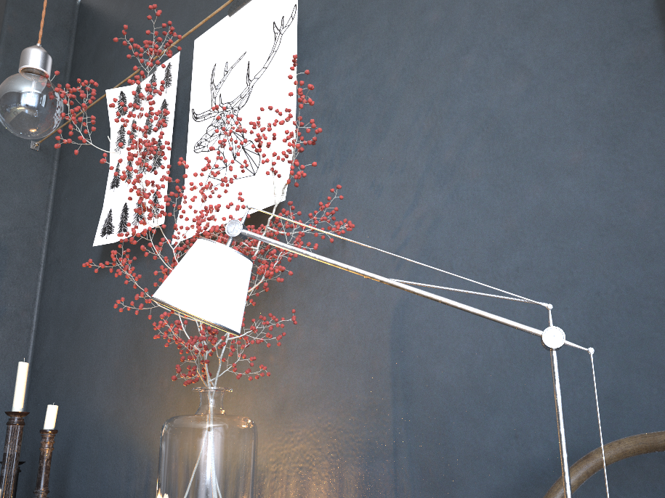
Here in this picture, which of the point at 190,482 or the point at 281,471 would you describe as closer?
the point at 190,482

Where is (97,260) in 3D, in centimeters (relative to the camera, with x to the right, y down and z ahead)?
(-84, 4, 230)

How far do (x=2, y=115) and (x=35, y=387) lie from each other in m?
1.64

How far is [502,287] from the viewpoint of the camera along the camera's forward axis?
1.11m

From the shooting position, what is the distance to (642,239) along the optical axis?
0.96 meters

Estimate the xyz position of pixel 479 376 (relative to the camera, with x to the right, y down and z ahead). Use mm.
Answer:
(251, 218, 1099)

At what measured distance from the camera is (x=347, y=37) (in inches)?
61.3

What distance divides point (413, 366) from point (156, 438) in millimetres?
908

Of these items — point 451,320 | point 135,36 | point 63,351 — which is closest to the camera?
point 451,320

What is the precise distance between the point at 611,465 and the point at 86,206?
2108 mm

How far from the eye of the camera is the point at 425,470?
3.72ft

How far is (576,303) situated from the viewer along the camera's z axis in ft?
3.30

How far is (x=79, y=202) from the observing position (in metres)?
2.53

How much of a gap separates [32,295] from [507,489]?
2.18 metres

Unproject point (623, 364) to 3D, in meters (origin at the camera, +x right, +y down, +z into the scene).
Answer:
(0.42, 0.17, 0.94)

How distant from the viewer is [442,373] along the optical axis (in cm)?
115

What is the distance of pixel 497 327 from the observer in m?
1.10

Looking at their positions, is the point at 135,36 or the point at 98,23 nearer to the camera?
the point at 135,36

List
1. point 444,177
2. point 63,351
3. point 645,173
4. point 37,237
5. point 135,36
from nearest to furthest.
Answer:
point 645,173
point 444,177
point 63,351
point 135,36
point 37,237

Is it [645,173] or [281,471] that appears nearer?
[645,173]

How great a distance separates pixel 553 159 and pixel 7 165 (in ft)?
7.57

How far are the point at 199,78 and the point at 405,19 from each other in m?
0.68

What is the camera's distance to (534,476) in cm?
99
